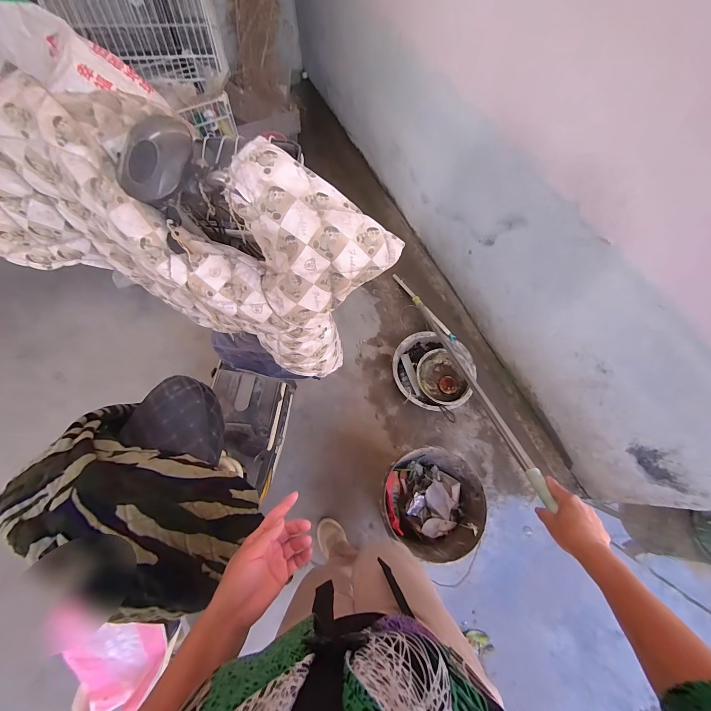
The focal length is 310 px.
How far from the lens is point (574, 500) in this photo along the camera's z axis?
17.78 inches

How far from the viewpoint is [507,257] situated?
1129mm

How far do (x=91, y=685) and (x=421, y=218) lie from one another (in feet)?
6.06

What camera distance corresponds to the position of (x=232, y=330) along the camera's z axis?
2.636 ft

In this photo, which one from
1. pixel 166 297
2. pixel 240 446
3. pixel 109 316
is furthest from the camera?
pixel 109 316

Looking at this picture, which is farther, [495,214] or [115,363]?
[115,363]

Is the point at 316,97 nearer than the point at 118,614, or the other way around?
the point at 118,614

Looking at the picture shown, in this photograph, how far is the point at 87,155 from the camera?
1.552ft

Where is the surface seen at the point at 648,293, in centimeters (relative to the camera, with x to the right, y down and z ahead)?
(73.4, -15.6, 77.0)

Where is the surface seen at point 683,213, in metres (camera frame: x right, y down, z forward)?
(0.718, -0.310, 0.674)

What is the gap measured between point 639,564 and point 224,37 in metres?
3.03

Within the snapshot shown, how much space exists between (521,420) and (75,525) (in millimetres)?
1461

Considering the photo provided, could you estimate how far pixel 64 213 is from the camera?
1.908ft

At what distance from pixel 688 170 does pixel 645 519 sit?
4.350 feet

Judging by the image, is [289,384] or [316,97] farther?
[316,97]

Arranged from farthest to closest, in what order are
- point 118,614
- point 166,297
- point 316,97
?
point 316,97, point 166,297, point 118,614

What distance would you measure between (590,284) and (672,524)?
1.10 metres

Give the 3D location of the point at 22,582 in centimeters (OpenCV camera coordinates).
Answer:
(-118.7, 81.0, 109.9)

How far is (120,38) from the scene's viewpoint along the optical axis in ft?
4.02

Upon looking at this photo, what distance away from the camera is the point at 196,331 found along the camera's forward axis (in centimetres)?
146.9

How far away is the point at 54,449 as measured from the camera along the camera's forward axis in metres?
0.49

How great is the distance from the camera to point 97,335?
1.39m

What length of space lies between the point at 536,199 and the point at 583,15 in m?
0.41
